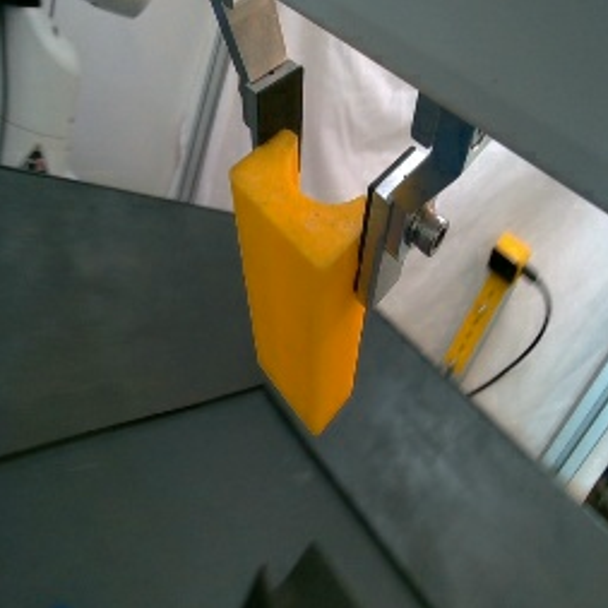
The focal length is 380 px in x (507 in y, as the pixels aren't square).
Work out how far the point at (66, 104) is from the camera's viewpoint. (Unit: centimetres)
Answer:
Roughly 51.1 cm.
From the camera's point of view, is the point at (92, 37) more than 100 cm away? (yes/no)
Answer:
No.
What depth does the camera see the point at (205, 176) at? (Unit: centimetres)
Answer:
Roughly 102.0 cm.
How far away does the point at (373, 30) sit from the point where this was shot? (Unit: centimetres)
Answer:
Roughly 8.1 cm.
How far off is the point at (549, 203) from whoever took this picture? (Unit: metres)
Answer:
Roughly 0.567 m.
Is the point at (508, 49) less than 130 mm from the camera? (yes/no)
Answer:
Yes.
